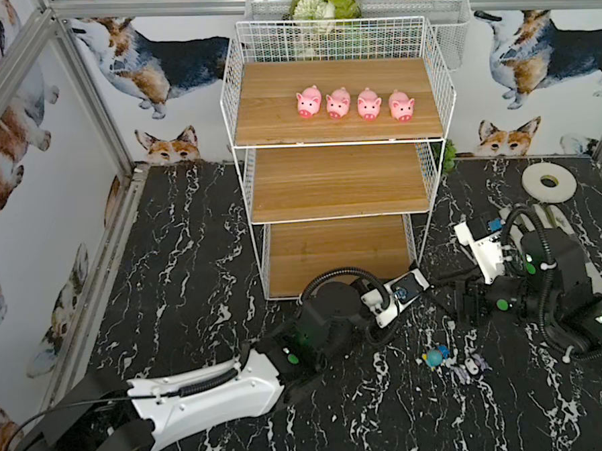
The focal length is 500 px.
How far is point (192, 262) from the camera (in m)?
1.060
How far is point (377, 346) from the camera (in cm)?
73.9
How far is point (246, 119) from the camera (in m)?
0.721
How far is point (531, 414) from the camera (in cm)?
85.8
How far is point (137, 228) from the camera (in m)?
1.123
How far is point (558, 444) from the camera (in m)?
0.824
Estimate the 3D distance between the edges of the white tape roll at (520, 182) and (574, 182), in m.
0.128
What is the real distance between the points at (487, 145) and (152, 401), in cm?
100.8
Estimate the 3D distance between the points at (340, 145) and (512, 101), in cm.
62.7
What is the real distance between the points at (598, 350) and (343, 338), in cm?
29.3
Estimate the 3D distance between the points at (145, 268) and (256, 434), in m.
0.426
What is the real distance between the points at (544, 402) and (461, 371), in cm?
15.2
